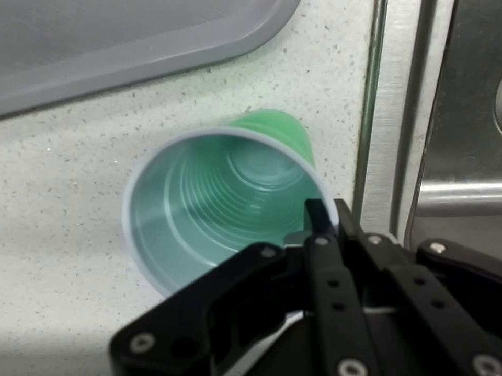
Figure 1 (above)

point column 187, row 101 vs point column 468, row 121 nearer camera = Point column 187, row 101.
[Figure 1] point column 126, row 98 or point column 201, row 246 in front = Point column 201, row 246.
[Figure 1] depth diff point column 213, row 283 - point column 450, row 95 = -279 mm.
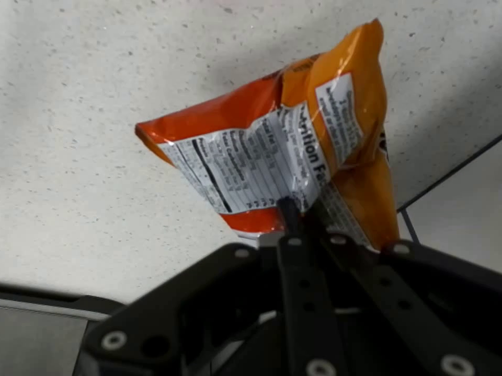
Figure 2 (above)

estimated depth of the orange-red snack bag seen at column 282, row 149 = 147 mm.
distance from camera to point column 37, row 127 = 255 mm.
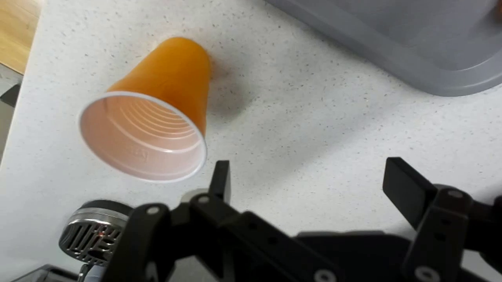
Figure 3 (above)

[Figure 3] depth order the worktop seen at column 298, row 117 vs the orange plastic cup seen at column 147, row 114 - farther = The worktop.
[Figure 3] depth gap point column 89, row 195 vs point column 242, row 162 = 83 mm.
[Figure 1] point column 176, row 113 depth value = 259 mm.
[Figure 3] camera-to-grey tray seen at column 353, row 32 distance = 246 mm.
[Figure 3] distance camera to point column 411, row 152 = 357 mm.
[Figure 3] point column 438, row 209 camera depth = 97 mm.
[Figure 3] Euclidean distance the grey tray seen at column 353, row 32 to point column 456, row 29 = 92 mm.
